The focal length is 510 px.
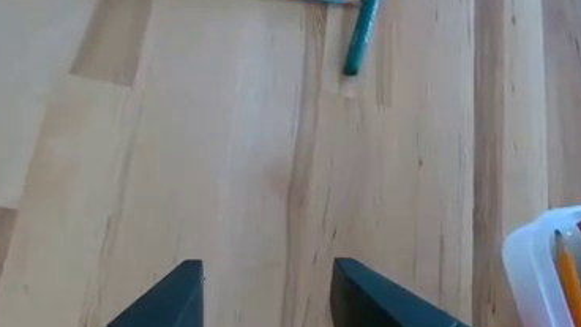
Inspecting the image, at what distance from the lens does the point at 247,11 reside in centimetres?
27.6

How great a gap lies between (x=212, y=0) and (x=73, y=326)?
176mm

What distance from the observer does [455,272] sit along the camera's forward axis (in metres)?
0.263

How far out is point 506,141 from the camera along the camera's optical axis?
29.6 centimetres

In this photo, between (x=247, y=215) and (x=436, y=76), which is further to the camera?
(x=436, y=76)

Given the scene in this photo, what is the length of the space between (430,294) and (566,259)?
0.074 metres

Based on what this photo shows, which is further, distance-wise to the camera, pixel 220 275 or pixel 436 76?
pixel 436 76

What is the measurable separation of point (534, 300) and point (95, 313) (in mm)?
209

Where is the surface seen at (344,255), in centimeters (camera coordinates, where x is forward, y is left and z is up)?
(24.9, -2.5, -4.4)

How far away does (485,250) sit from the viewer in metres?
0.271

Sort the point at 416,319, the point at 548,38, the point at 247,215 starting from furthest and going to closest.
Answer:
the point at 548,38 > the point at 247,215 > the point at 416,319

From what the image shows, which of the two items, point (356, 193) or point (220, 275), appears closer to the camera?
point (220, 275)

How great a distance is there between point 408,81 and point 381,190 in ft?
0.214

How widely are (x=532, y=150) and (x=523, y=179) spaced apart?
1.9 centimetres

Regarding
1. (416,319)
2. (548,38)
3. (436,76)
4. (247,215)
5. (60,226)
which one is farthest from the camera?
(548,38)

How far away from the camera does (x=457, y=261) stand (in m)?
0.265

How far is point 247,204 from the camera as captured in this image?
243mm

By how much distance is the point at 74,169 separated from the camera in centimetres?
22.5

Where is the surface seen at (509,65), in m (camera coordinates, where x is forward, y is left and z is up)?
(0.313, -0.122, 0.055)

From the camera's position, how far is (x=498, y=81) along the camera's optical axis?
30.7cm

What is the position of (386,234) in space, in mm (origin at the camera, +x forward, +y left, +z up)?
(259, -46, -35)

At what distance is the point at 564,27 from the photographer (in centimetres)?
33.3

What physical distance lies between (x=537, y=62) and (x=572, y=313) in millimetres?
142
